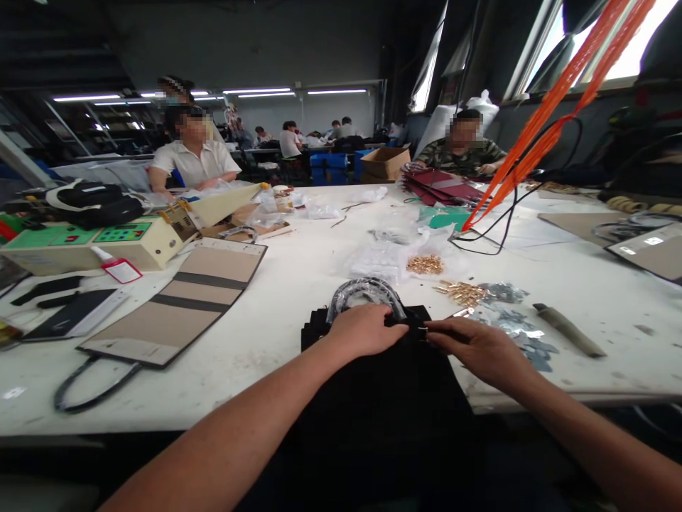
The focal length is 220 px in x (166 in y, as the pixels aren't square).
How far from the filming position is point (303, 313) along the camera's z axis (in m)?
0.544

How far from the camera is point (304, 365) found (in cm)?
24.5

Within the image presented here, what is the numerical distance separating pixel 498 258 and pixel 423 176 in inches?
33.24

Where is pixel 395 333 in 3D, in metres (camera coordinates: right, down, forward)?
(0.077, 0.148, 0.321)

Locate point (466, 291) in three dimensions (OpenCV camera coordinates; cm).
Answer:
(31.7, 12.1, 57.8)

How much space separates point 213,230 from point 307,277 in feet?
1.824

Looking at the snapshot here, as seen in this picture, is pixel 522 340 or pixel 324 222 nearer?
pixel 522 340

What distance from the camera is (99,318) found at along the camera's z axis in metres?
0.516

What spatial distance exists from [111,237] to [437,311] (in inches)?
37.97

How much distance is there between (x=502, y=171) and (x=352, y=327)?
0.569 metres

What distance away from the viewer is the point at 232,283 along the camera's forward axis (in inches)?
24.83

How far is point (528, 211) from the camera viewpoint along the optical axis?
1.127 metres

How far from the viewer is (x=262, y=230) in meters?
0.848

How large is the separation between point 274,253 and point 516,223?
1.039 m

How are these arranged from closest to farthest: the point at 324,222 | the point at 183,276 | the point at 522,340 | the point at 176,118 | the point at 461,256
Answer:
the point at 522,340, the point at 183,276, the point at 461,256, the point at 324,222, the point at 176,118

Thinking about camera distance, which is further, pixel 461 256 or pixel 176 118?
pixel 176 118

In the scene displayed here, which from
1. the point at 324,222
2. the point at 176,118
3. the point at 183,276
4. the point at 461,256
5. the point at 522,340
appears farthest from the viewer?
the point at 176,118

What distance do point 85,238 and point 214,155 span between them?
1409mm

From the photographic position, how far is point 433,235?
0.729 metres

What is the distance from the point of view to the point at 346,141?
4.311 metres

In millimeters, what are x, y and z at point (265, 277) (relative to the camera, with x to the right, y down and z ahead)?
(-228, 87, 666)

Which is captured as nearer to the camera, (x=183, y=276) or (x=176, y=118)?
(x=183, y=276)

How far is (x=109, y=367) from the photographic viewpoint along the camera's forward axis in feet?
1.396
